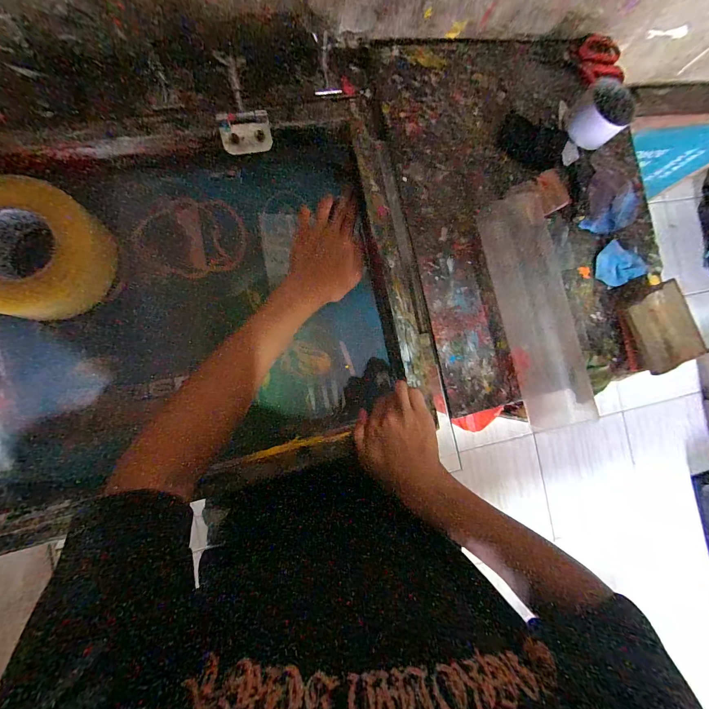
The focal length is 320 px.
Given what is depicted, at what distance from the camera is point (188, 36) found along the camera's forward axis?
1.220ft

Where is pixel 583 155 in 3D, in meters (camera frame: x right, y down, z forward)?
(0.372, -0.323, 0.525)

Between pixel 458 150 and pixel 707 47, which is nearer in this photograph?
pixel 458 150

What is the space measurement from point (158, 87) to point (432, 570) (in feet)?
2.061

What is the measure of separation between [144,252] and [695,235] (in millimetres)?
1945

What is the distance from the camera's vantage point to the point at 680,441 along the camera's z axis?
119.9 cm

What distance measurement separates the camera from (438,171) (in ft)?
1.598

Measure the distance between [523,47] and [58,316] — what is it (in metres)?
0.778

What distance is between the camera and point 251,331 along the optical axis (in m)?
0.434

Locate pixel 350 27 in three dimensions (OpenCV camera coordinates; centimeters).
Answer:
(-0.5, -45.2, 44.7)

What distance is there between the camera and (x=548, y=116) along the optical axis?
0.517 m

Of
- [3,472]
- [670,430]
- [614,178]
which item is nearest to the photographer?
[3,472]

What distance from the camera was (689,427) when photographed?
118.5 centimetres

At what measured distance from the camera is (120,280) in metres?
0.405

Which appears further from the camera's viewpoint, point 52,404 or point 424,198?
point 424,198

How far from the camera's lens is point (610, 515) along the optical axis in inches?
54.71

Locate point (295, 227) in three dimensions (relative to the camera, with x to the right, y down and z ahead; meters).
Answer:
(-0.080, -0.170, 0.433)

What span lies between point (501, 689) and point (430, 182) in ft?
1.896

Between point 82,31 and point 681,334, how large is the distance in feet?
2.798

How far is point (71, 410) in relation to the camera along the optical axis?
388mm

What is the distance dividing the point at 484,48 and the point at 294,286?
488 millimetres

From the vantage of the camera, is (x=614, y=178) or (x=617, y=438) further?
(x=617, y=438)

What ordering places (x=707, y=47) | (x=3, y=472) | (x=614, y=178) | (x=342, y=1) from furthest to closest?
(x=707, y=47) → (x=614, y=178) → (x=342, y=1) → (x=3, y=472)
